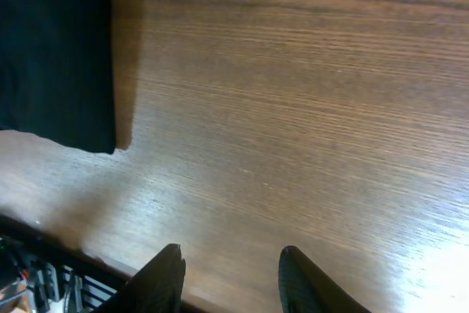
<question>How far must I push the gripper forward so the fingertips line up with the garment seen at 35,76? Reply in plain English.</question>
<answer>I'd say 9.4 inches.</answer>
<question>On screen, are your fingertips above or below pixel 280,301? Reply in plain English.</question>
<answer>In the photo, the fingertips are above pixel 280,301.</answer>
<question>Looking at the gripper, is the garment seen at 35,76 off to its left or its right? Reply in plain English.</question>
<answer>My answer: left.</answer>
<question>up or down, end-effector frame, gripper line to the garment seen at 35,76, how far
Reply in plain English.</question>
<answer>Estimate: 0.9 inches up.</answer>
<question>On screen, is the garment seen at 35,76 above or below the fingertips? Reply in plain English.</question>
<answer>In the picture, the garment seen at 35,76 is above the fingertips.</answer>
